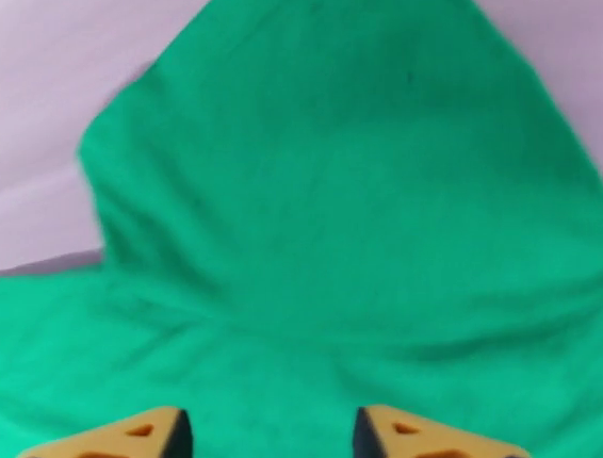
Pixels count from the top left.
Q: In this picture, how far from the camera is the spot at pixel <181, 443>? No need to be exact.
A: Around 8 cm.
Q: In this picture, how far from the camera is the spot at pixel <26, 430>? No need to be exact.
A: Around 25 cm.
Q: In this picture, how far from the camera is the spot at pixel <315, 378>? No need to be exact.
A: Around 17 cm.
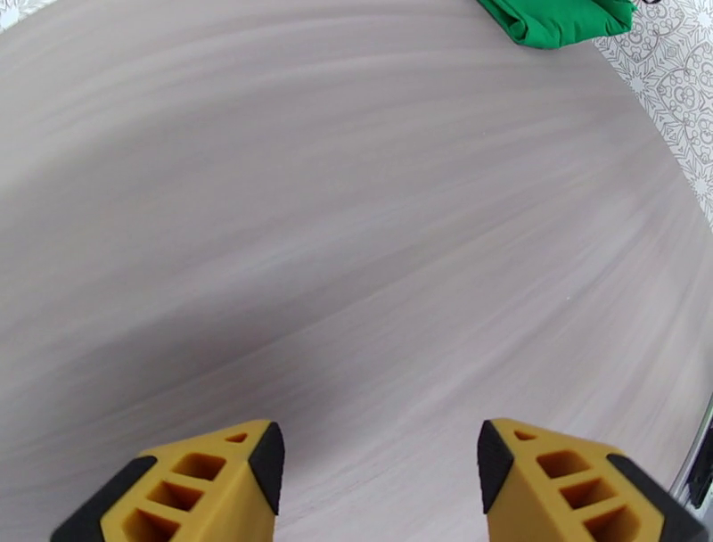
Q: In this picture, how far from the camera is the spot at pixel <522, 177>? No need to be exact.
A: Around 26 cm.
Q: In this picture, how far from the camera is the spot at pixel <619, 288>? No need to be exact.
A: Around 26 cm.
Q: In this picture, how far from the camera is the spot at pixel <626, 50>? No need to be exact.
A: Around 43 cm.
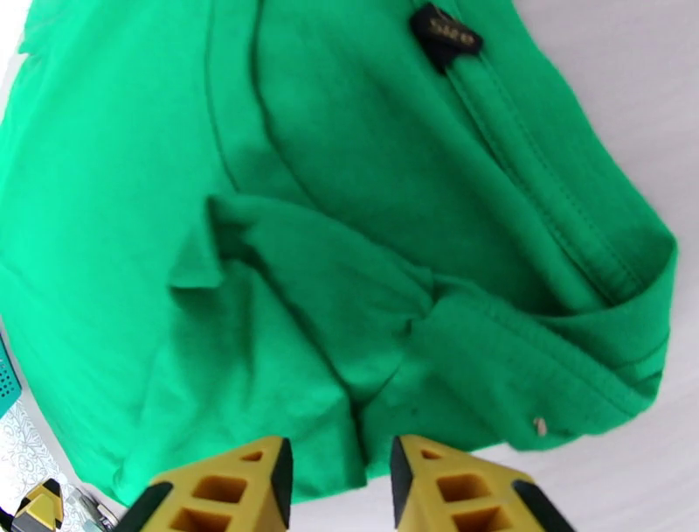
Q: In this picture, how far from the camera is the spot at pixel <377, 86>? No need to be exact.
A: Around 8 cm.
Q: In this picture, how far from the camera is the spot at pixel <382, 520>? No need to be exact.
A: Around 13 cm.
Q: In this picture, how far from the camera is the spot at pixel <166, 267>? No need to be exact.
A: Around 13 cm.
